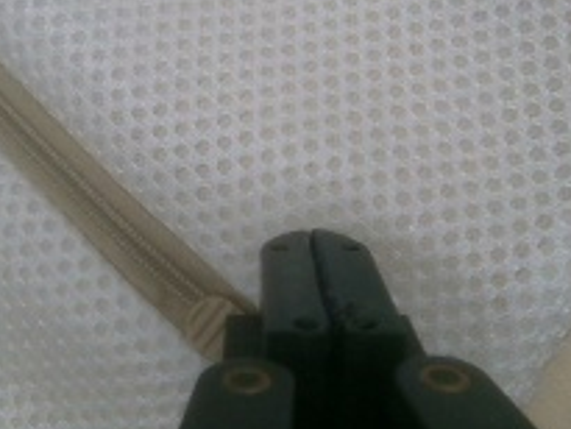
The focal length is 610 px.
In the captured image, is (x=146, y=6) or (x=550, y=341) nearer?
(x=550, y=341)

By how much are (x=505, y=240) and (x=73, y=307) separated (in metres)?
0.08

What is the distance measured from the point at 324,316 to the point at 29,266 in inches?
2.72

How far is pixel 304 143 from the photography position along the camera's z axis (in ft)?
0.38

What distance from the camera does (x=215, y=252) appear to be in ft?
0.38

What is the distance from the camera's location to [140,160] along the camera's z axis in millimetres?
119

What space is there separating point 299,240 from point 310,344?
26 mm

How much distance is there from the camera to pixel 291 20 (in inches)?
4.79

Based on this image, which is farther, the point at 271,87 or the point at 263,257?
the point at 271,87

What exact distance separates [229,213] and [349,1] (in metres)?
0.05

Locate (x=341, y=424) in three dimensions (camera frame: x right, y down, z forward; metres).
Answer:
(0.007, 0.025, 0.071)

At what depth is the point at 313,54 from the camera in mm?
120

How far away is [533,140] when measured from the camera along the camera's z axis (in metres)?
0.11

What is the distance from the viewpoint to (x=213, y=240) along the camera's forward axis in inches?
4.57

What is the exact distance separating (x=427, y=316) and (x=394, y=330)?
31 mm

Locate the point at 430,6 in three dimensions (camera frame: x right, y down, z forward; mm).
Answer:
(27, -39, 118)

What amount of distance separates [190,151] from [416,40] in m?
0.05

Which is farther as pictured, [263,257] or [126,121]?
[126,121]

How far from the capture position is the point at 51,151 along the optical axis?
122 mm

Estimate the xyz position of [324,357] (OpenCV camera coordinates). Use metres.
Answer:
(0.005, 0.017, 0.071)

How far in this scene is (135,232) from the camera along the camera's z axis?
11.7 centimetres
